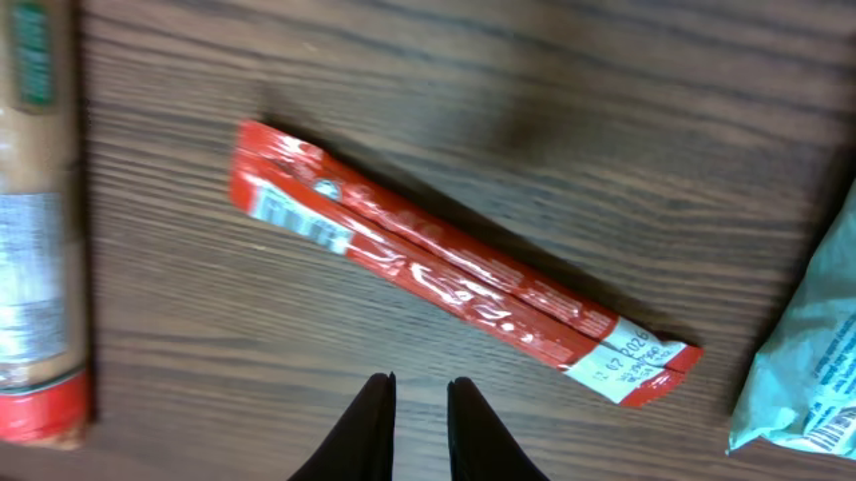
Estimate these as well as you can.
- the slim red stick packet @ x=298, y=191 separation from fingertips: 7.0 cm.
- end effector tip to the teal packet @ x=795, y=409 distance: 10.7 cm.
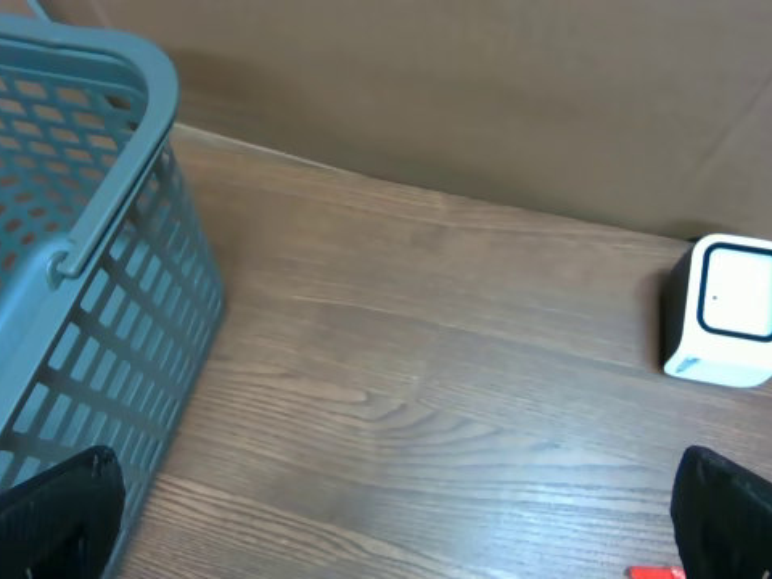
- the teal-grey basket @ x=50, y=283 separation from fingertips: 25.7 cm.
